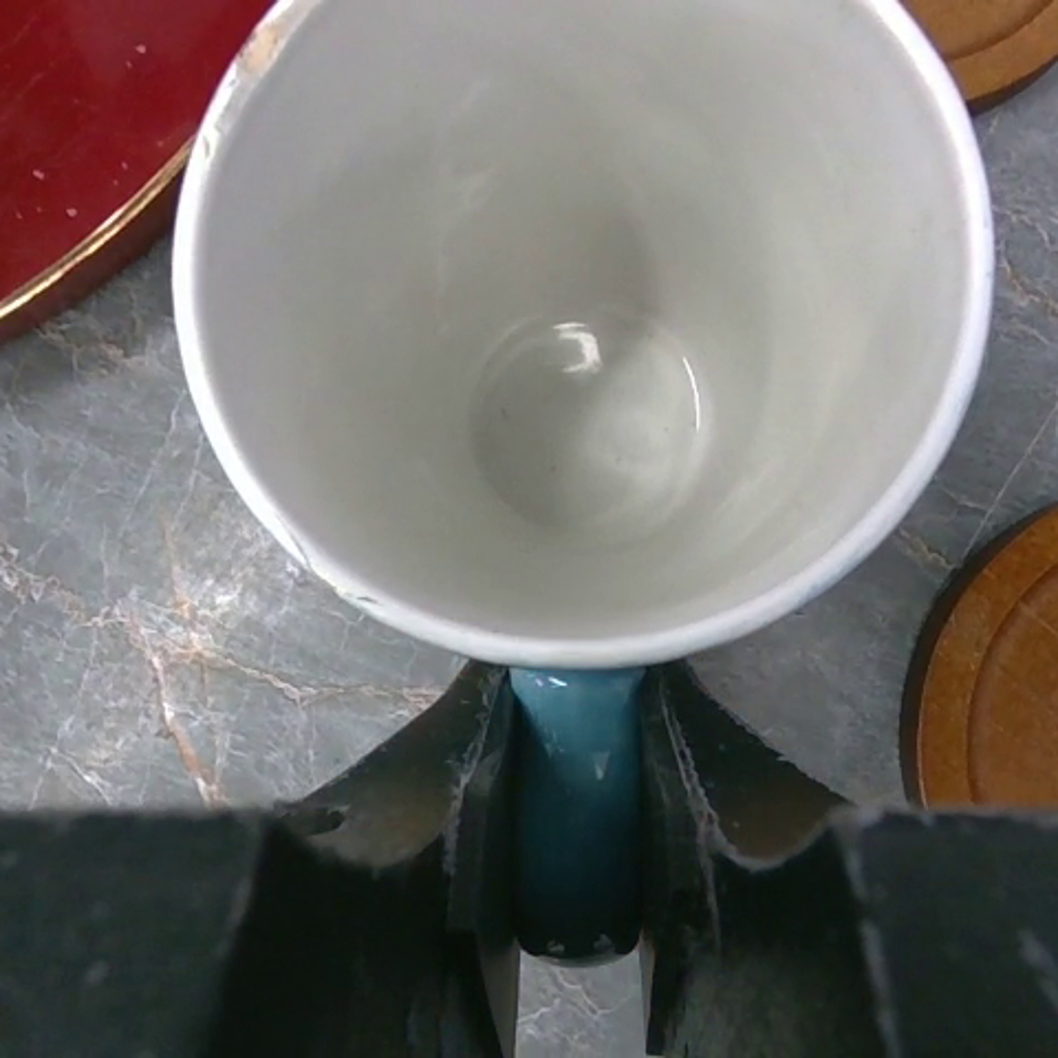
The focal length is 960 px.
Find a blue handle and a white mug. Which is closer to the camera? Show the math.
Blue handle: pixel (578, 743), depth ≈ 11.0 cm
White mug: pixel (585, 241), depth ≈ 15.6 cm
Comparison: 11.0 < 15.6
Closer to the camera: blue handle
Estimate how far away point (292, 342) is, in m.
0.109
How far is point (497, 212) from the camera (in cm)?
14.2
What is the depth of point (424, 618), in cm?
9.3
